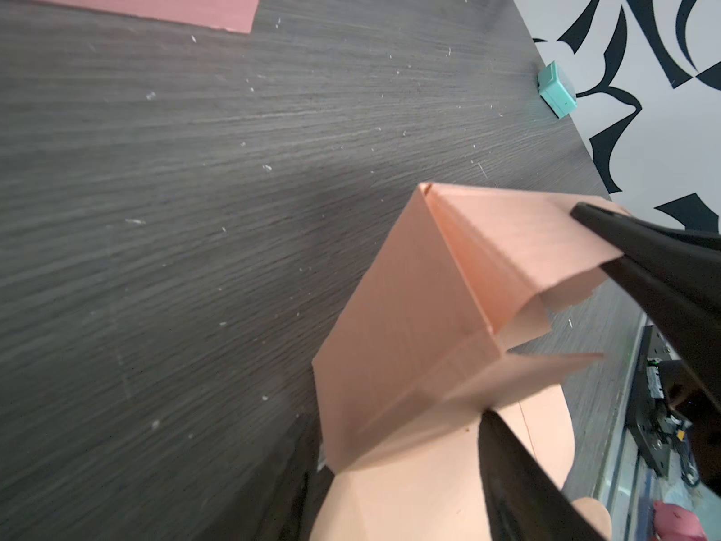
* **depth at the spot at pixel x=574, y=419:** 25 centimeters
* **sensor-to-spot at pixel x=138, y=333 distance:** 12 centimeters
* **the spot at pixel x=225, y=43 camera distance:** 17 centimeters
